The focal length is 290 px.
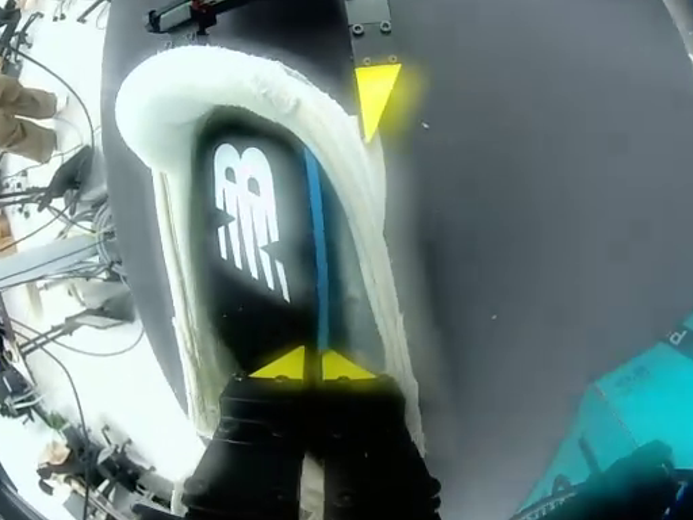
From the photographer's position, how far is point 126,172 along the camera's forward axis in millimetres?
175

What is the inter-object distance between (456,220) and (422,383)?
11.6 cm

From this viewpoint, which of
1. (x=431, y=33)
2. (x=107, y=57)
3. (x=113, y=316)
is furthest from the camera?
(x=113, y=316)

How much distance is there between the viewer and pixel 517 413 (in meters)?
0.186

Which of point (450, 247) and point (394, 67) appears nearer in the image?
point (394, 67)

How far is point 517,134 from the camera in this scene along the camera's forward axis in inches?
5.32

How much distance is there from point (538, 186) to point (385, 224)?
10.0 centimetres

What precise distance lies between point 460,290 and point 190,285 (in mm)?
146

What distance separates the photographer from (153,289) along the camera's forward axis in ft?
0.653

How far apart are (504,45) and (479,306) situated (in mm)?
167

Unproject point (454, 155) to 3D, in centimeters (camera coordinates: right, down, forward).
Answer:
(6.1, -5.7, 14.5)

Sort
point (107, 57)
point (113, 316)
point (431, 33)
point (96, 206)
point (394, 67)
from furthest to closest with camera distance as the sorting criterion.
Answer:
point (96, 206) → point (113, 316) → point (107, 57) → point (431, 33) → point (394, 67)

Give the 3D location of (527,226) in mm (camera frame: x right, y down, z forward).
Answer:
(111, -18, 149)

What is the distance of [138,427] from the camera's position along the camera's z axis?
156.7 cm

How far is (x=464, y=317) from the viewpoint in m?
0.170

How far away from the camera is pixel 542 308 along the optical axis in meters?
0.161

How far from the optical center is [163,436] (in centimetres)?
151.8

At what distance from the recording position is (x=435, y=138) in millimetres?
144

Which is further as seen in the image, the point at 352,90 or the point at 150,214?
the point at 150,214

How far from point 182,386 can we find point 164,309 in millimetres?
87

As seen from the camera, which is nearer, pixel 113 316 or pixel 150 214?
pixel 150 214

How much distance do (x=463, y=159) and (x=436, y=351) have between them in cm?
12.1

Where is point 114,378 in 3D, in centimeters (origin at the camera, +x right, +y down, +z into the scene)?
(-166.2, 91.6, 144.7)
